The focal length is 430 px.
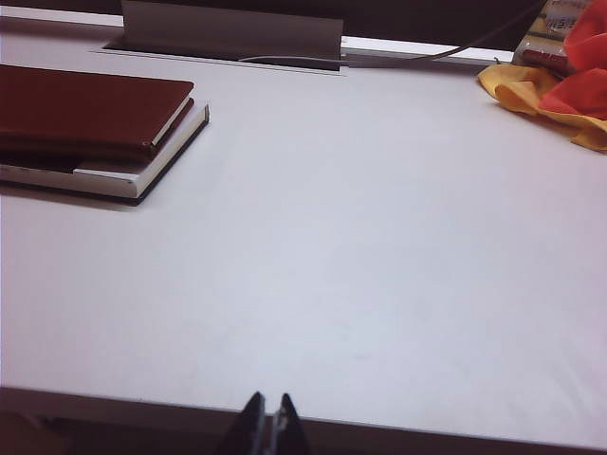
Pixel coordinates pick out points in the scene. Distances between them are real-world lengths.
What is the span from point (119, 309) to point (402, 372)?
17.4 cm

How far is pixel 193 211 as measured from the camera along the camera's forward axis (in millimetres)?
354

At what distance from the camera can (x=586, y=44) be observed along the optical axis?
21.52 inches

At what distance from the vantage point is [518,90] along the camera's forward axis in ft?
1.927

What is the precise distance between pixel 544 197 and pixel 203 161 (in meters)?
0.328

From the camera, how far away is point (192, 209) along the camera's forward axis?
1.163ft

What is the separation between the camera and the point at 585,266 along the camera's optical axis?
33.3 centimetres

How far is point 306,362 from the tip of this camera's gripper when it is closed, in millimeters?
156

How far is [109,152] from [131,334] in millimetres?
166

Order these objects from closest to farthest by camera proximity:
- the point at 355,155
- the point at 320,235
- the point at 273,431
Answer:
the point at 273,431 → the point at 320,235 → the point at 355,155

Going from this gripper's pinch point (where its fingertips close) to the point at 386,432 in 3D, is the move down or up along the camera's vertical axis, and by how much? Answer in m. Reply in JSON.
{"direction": "down", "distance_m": 0.068}

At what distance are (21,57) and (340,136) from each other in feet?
1.594

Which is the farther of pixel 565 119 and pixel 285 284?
pixel 565 119

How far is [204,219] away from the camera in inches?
13.63

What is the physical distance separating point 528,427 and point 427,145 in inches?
12.87

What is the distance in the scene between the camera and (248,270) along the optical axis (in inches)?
11.91

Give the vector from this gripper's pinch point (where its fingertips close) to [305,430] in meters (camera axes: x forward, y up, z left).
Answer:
(0.126, -0.068, -0.007)

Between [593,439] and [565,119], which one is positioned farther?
[565,119]

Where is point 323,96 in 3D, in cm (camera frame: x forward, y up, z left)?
(58.5, 17.6, -2.0)

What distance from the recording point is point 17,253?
30.0 centimetres

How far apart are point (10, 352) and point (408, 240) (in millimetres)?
272

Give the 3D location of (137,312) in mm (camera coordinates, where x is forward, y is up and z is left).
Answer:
(266, -53, 105)

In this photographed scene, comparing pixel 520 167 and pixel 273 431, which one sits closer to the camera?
pixel 273 431

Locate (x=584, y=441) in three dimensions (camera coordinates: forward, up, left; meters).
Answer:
(0.220, -0.110, -0.141)

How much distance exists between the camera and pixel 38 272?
0.943 feet

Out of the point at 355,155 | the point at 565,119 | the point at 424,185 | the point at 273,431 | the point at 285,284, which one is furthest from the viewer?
the point at 565,119

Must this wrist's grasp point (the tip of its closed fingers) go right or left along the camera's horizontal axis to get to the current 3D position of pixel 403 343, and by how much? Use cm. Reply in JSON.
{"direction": "right", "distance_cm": 6.6}
